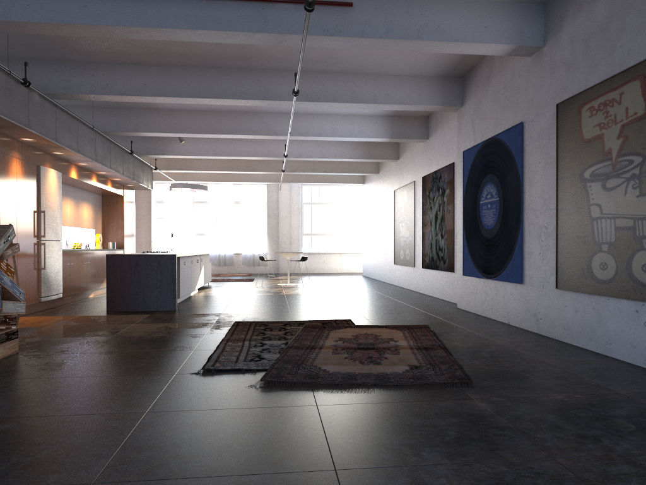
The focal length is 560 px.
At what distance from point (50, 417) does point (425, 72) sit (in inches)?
305

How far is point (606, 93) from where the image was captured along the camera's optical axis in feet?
17.9

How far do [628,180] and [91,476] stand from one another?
15.9 feet

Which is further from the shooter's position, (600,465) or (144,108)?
(144,108)

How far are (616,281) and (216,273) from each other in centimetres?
1944

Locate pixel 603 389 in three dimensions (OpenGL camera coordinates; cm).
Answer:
(191, -100, -415)

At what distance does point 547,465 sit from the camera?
2714mm

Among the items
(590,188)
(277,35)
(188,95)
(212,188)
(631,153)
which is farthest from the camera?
(212,188)

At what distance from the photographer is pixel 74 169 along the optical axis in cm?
1101

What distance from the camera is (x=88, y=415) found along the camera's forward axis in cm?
355

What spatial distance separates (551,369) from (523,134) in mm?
3542

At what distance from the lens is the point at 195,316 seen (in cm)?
865

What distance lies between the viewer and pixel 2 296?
18.8 ft

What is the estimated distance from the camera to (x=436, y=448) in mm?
2946

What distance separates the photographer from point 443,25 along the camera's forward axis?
257 inches

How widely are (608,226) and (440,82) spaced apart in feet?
16.3

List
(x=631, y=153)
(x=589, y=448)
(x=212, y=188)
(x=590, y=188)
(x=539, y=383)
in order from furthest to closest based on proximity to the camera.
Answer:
(x=212, y=188)
(x=590, y=188)
(x=631, y=153)
(x=539, y=383)
(x=589, y=448)

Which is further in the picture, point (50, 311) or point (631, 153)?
point (50, 311)

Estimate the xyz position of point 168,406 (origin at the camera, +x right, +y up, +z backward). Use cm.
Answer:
(-120, -102, -375)

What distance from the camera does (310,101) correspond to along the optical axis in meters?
9.22

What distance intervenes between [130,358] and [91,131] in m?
6.69

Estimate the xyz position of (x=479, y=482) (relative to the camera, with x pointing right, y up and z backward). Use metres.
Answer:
(0.60, -1.03, -2.52)
